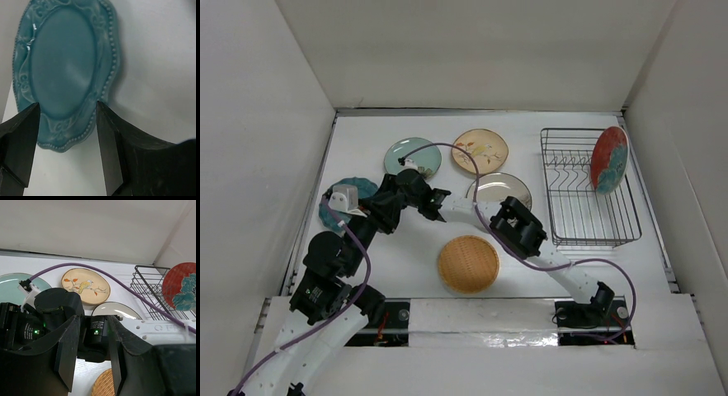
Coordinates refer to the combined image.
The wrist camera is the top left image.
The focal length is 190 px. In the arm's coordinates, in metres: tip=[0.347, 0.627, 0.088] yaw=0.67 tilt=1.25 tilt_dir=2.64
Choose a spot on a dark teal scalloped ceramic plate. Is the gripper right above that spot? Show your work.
Dark teal scalloped ceramic plate: at (64, 65)
Spot straight below the gripper: (94, 107)
Offset right in the image ≈ -0.057 m
Offset up in the image ≈ 0.053 m
Image right, in the arm's axes = (cos(yaw), sin(yaw)) = (cos(0.67), sin(0.67)) = (0.784, 0.621)
Image up, in the arm's axes = (-sin(yaw), cos(yaw)) = (-0.621, 0.784)
Move = offset right × image right + offset up × image up = -0.057 × (0.784, 0.621) + 0.053 × (-0.621, 0.784) = (-0.078, 0.006) m
Target = tip + move = (0.347, 0.627) + (-0.078, 0.006) = (0.269, 0.633) m
Distance to move = √((-0.078)² + 0.006²) = 0.078 m
Lined up (within 0.02 m)? 0.078 ≥ 0.02, so no
